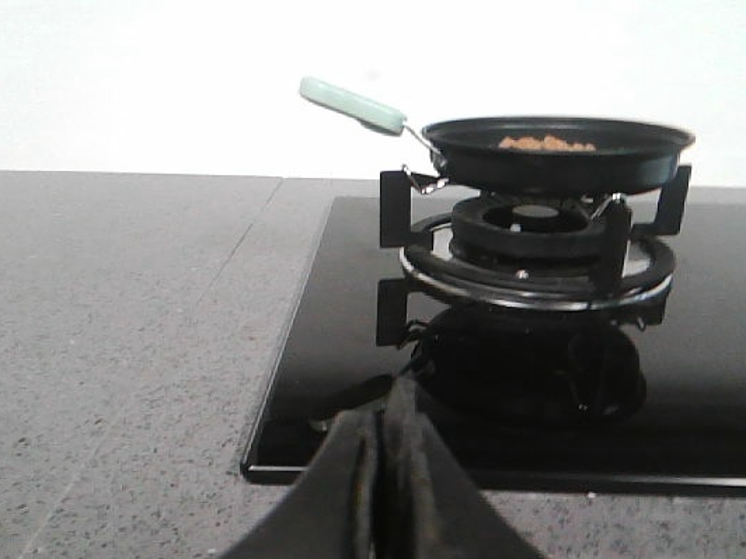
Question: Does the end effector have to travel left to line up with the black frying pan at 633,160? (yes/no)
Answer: No

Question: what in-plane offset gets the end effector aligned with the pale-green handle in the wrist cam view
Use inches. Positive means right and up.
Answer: [+0.0, +1.4]

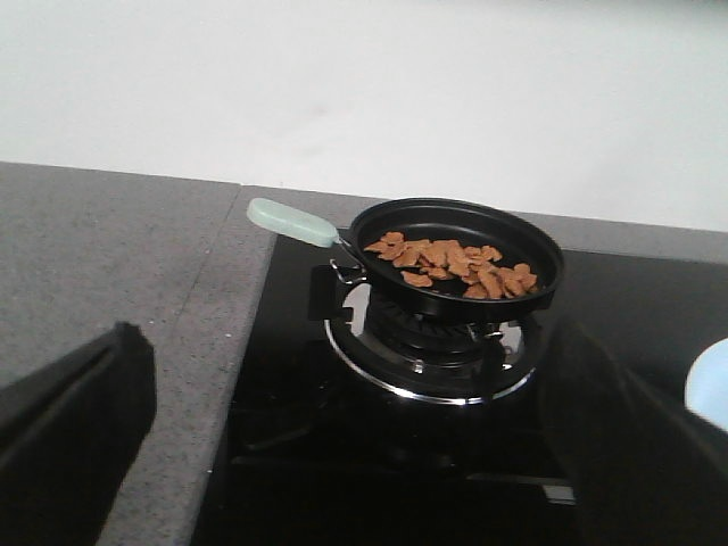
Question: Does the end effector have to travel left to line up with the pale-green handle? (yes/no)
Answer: Yes

